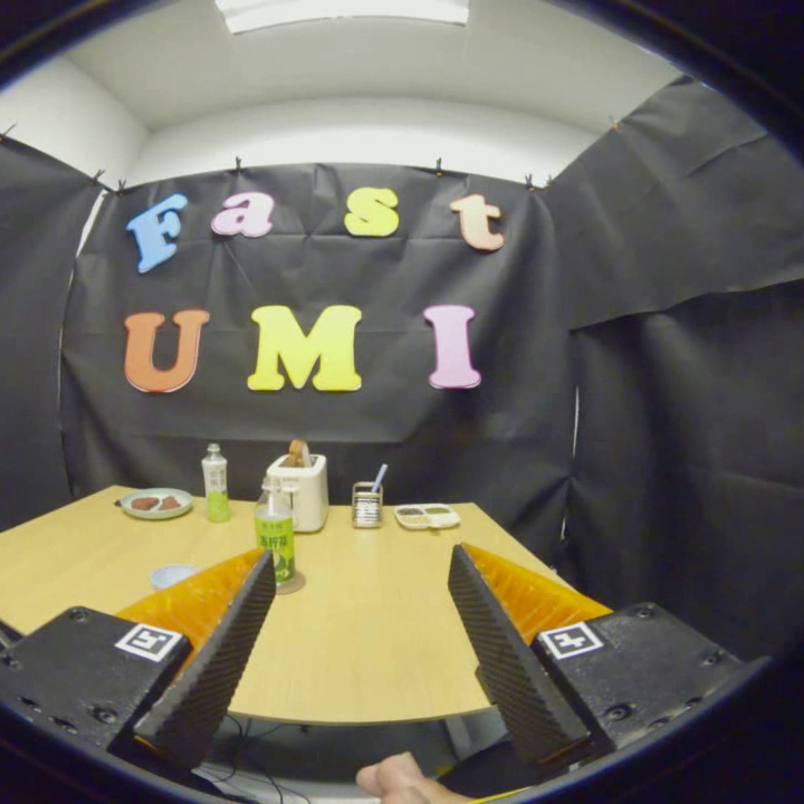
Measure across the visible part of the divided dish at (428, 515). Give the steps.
Actual size ≈ 15.6 cm
Edges: (395, 517), (459, 517)
Apparent size = 459 - 395 = 64 px
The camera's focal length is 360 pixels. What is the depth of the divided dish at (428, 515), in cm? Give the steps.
Distance = focal length × actual size / apparent size = 360 × 15.6 / 64 = 87.8 cm
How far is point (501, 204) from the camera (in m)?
1.100
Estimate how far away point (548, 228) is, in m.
1.073
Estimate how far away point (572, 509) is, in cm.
101.1
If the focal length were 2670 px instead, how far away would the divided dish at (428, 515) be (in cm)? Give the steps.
Distance = focal length × actual size / apparent size = 2670 × 15.6 / 64 = 650.8 cm
